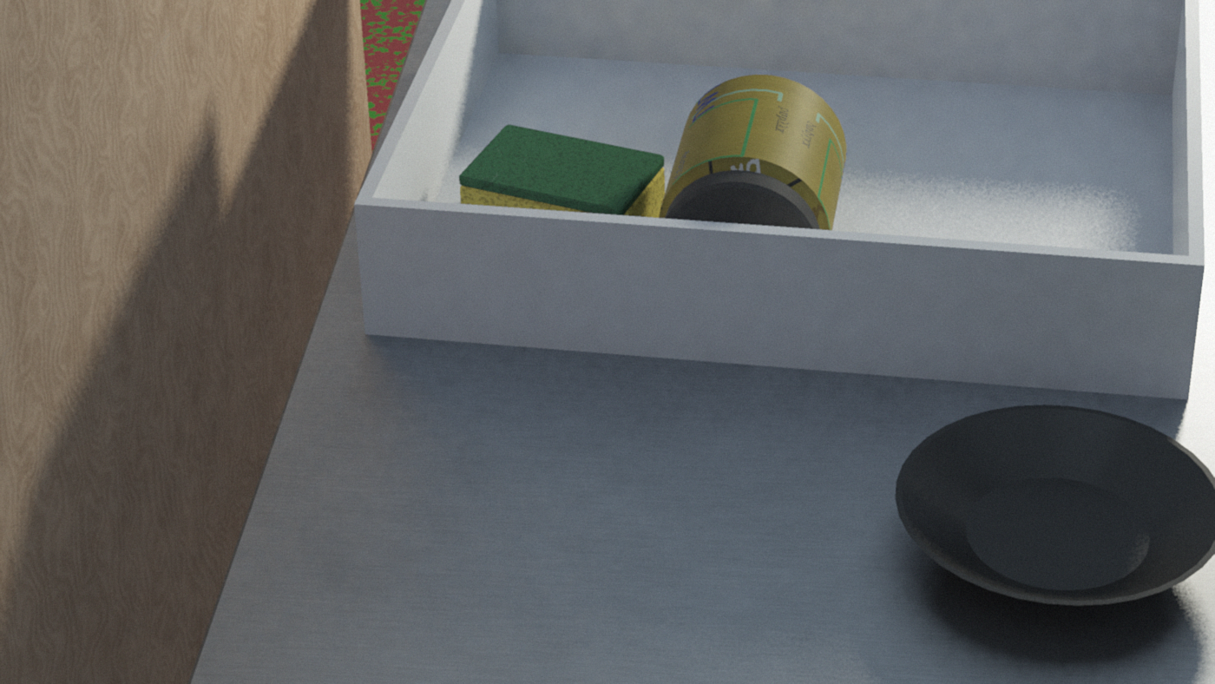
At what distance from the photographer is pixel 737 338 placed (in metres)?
1.294

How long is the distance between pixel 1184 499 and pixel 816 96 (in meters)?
0.301

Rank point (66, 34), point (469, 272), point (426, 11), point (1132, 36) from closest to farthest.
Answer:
1. point (66, 34)
2. point (469, 272)
3. point (1132, 36)
4. point (426, 11)

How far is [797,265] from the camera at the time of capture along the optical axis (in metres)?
1.265

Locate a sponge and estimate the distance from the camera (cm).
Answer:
(563, 175), 138.0 cm

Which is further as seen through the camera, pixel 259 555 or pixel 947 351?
pixel 947 351

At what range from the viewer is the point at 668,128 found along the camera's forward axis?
148.8 centimetres

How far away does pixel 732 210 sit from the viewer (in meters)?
1.287

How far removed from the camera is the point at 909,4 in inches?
59.22

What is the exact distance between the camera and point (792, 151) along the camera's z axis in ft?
4.291

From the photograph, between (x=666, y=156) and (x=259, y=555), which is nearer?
(x=259, y=555)

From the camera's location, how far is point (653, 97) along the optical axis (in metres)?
1.518

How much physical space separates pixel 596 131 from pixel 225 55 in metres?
0.217

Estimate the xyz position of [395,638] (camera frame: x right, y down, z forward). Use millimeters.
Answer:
(-90, 125, 1138)

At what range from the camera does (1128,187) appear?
4.679ft

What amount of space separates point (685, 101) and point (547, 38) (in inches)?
3.86

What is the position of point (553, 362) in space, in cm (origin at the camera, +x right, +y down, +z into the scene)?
(-2.6, 1.0, 130.7)

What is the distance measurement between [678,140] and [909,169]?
12.9 centimetres
